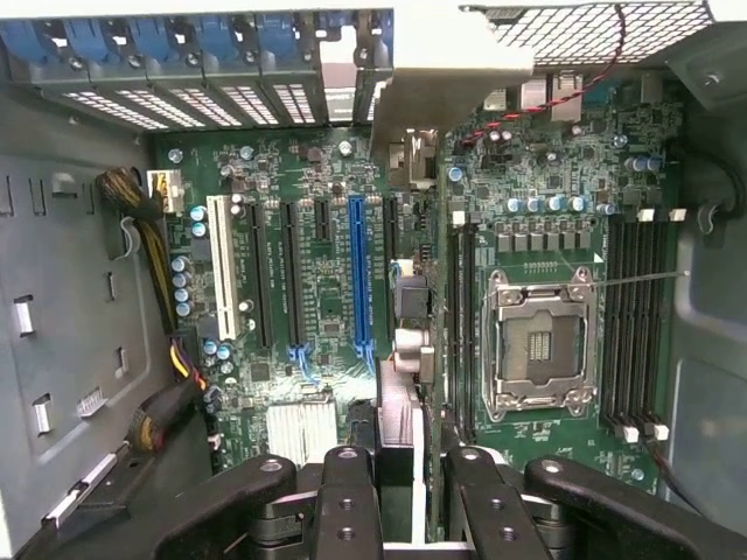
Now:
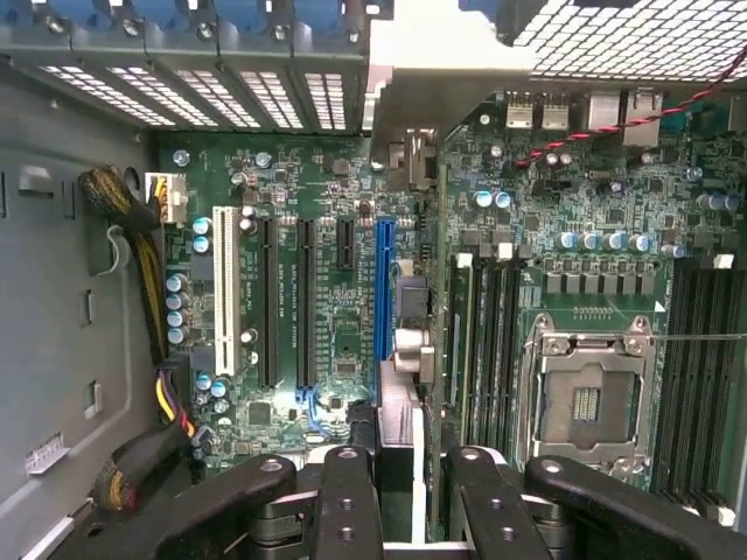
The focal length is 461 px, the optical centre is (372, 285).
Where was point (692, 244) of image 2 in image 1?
[622, 202]
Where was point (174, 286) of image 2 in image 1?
[178, 267]
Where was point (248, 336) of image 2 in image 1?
[245, 305]
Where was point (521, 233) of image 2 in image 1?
[474, 202]
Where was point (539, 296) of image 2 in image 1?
[493, 256]
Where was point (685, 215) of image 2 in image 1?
[615, 177]
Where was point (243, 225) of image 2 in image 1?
[233, 211]
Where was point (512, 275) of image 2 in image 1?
[468, 239]
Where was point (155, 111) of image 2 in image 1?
[152, 118]
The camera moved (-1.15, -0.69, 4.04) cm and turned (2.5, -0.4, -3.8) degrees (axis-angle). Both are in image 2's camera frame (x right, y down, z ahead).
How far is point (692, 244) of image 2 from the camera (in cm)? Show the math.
Same point in image 1: (622, 202)
Lens distortion: small
Corrected for the turn = (622, 202) rotated by (-2.5, 0.4, 3.8) degrees = (629, 239)
Disparity in x = 629 - 692 = -63 px
Pixels from centre = 629 - 372 = 257 px
Depth = (focal length * move right - pixels from centre * move ahead) / disparity = (461 * (-1.15) - 257 * 4.04) / (-63) = (-530.15 - 1038.28) / (-63) = -1568.43 / (-63) = 24.9 cm
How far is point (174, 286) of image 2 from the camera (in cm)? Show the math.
Same point in image 1: (178, 267)
Lens distortion: small
Corrected for the turn = (178, 267) rotated by (-2.5, 0.4, 3.8) degrees = (183, 274)
Disparity in y = 274 - 286 = -12 px
Pixels from centre = 274 - 285 = -11 px
Depth = (focal length * move down - pixels from centre * move ahead) / disparity = (461 * (-0.69) - (-11) * 4.04) / (-12) = (-318.09 - (-44.44)) / (-12) = -273.65 / (-12) = 22.8 cm
